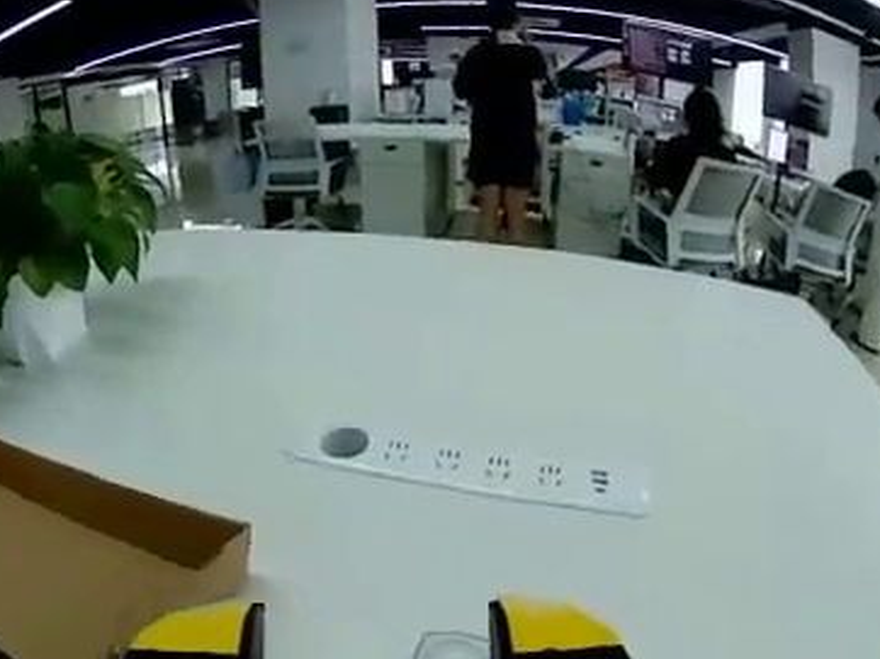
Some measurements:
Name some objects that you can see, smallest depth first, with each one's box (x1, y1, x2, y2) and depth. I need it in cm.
- white power strip: [287, 426, 651, 518]; 39.2 cm
- white office chair: [622, 158, 768, 272]; 190.7 cm
- wall-mounted monitor: [625, 22, 669, 75]; 219.7 cm
- white office chair: [258, 122, 335, 229]; 307.0 cm

